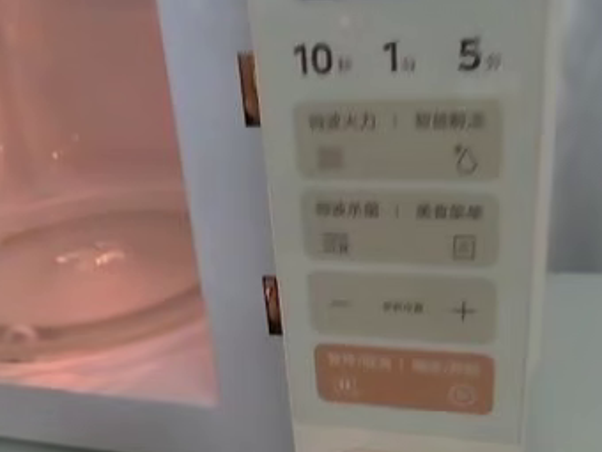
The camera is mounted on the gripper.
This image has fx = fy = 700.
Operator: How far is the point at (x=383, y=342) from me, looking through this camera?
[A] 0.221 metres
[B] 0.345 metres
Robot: A
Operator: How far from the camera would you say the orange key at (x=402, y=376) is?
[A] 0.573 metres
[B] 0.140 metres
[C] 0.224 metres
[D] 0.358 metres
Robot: C
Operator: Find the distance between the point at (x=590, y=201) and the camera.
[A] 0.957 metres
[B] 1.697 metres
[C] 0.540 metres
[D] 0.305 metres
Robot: C
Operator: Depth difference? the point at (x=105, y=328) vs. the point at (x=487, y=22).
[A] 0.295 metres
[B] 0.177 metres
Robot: B
